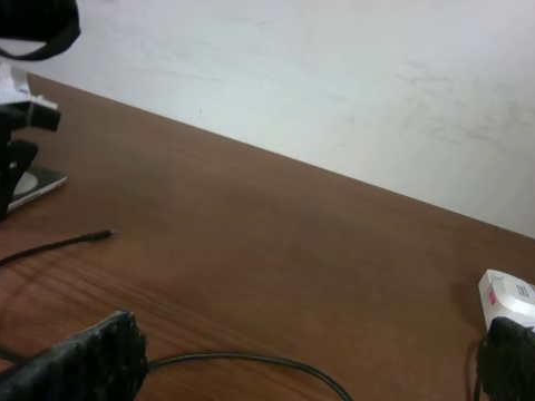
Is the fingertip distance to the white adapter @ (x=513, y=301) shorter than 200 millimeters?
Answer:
no
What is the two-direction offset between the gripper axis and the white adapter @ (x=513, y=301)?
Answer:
182 millimeters right, 154 millimeters down
